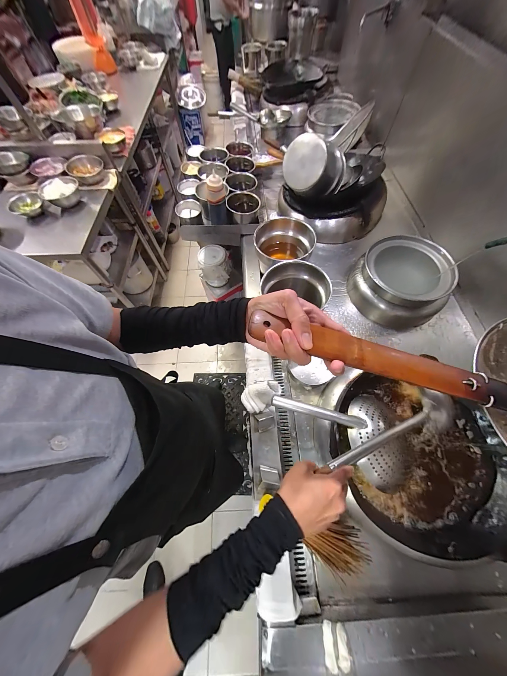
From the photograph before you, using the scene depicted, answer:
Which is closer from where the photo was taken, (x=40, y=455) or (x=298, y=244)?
(x=40, y=455)

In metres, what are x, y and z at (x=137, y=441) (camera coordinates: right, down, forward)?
(-0.151, 0.134, 0.277)

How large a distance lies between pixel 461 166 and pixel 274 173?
88.0 centimetres

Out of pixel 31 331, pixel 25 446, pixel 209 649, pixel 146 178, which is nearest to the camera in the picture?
pixel 25 446

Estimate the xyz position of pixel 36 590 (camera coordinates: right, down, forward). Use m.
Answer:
(-0.161, 0.187, 0.158)

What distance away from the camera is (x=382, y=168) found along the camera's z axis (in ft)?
3.20

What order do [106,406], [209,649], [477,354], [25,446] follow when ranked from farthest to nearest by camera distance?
[209,649] → [477,354] → [106,406] → [25,446]

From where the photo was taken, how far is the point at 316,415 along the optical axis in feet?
1.82

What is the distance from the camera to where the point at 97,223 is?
3.834 feet

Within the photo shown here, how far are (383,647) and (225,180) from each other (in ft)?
5.43

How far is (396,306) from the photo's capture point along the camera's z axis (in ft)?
2.69

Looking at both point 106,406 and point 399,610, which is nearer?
point 106,406

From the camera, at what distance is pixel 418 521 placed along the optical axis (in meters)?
0.51

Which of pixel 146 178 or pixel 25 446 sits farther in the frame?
pixel 146 178

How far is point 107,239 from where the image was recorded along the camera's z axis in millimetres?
1360

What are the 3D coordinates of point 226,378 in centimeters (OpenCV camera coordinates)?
(-19.8, 29.3, 154.5)

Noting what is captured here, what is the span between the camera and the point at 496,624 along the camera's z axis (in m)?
0.49

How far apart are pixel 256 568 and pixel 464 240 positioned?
1225mm

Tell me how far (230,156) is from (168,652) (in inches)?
63.84

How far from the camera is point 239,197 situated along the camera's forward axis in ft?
3.36

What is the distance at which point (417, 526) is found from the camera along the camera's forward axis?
0.50 metres

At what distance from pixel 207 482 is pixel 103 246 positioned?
58.45 inches

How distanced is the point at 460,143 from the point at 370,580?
1581 mm
